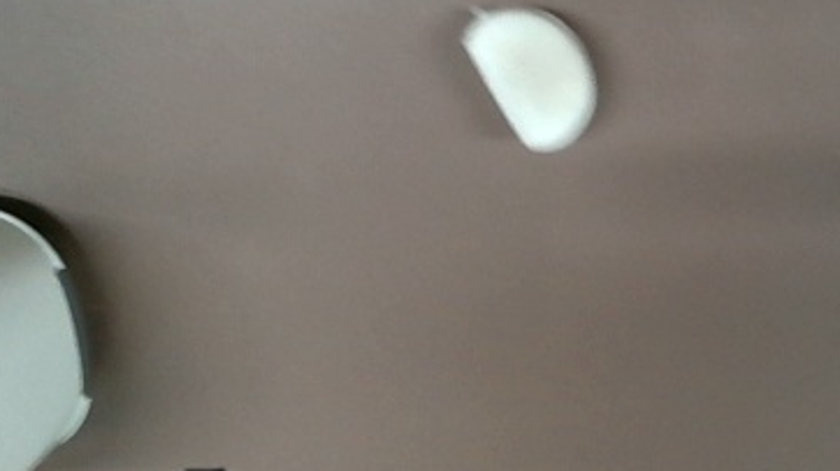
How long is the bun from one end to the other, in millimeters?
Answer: In real life, the bun is about 64 millimetres long.
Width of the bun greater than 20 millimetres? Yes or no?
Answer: Yes
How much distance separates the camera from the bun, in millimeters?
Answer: The camera sees the bun at a depth of 376 millimetres.
